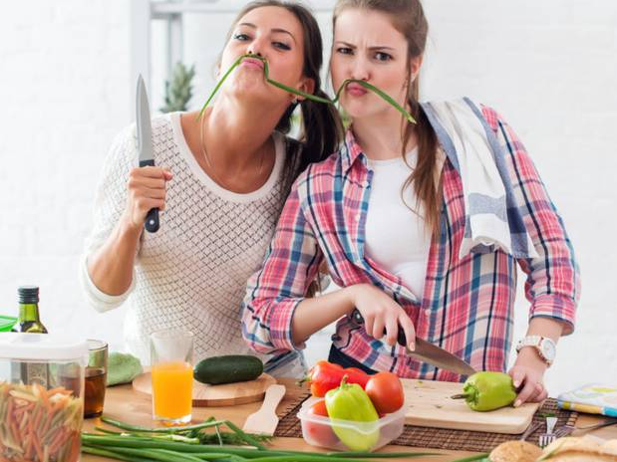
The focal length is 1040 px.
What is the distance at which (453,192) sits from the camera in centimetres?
234

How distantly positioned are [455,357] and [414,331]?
0.12 meters

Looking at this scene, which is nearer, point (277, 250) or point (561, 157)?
point (277, 250)

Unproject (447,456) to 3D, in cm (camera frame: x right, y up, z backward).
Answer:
(23, -38, -174)

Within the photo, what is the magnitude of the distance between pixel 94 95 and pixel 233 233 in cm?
180

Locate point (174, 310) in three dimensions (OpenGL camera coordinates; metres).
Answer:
(-0.32, -0.19, -2.51)

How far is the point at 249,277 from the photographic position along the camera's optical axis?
2.52m

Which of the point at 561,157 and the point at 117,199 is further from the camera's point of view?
the point at 561,157

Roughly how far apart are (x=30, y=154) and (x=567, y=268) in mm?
2552

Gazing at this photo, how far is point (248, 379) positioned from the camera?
84.0 inches

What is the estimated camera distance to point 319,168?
2.47 metres

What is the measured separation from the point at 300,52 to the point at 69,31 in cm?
188

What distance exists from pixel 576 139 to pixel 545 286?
5.47 feet

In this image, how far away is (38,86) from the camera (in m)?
4.13

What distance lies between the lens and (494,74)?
384 centimetres

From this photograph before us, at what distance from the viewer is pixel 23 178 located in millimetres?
4198

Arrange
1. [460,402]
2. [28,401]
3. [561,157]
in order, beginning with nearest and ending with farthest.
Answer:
1. [28,401]
2. [460,402]
3. [561,157]

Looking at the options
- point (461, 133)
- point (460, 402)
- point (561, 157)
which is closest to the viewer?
point (460, 402)

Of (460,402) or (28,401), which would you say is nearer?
(28,401)

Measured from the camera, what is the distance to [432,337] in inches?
93.1

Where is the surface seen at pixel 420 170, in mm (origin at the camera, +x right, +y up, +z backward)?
(252, 136, -2346)

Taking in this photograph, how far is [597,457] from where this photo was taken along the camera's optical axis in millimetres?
1466

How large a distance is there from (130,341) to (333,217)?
2.10 ft
